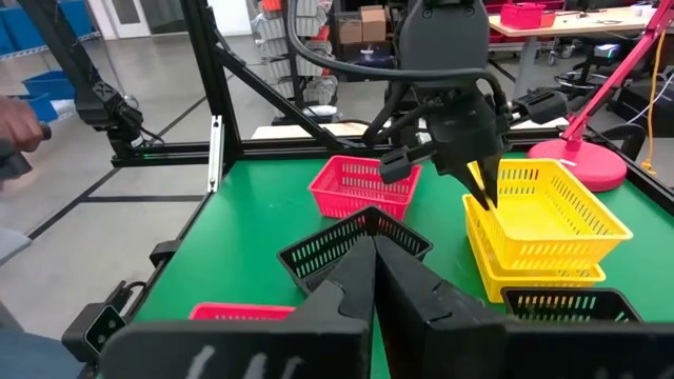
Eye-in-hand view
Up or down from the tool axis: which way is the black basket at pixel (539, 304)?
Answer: down
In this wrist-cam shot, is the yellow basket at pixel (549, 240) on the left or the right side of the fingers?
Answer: right
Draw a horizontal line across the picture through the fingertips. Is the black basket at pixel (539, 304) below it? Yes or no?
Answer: yes
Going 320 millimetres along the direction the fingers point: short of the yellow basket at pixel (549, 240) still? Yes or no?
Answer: no
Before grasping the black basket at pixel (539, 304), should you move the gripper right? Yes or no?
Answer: yes
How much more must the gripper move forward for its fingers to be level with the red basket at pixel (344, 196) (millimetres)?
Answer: 347 millimetres
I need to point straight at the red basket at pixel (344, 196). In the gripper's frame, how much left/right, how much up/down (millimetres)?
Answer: left by 4 millimetres, down by 119 millimetres
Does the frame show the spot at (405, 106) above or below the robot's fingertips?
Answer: above
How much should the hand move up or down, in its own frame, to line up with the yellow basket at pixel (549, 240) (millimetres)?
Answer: down by 98 millimetres
